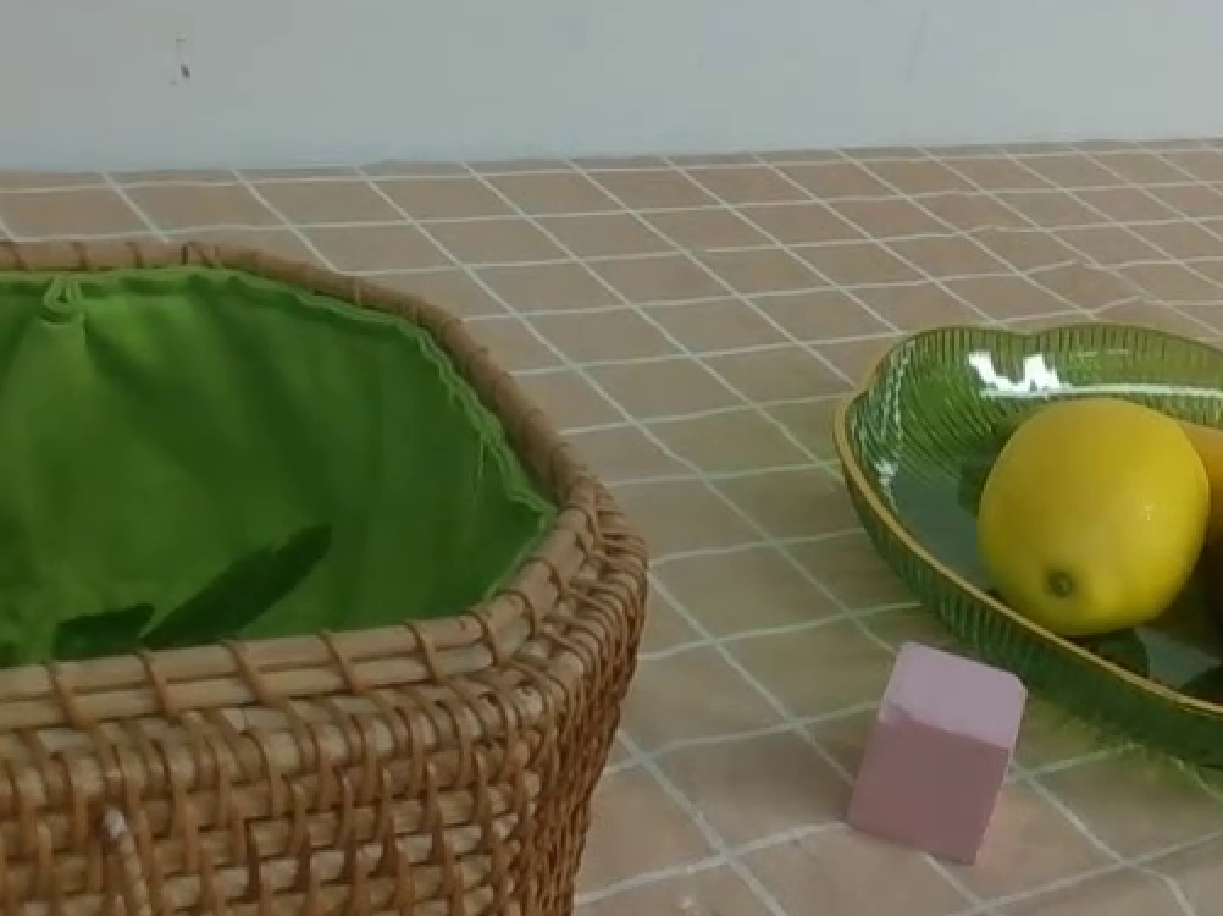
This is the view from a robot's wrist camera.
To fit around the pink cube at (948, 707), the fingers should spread 0.033 m.
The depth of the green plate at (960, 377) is 0.704 m.
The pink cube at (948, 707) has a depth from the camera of 0.519 m.
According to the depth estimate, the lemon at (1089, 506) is 0.599 m from the camera.
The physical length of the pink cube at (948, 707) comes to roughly 0.046 m.
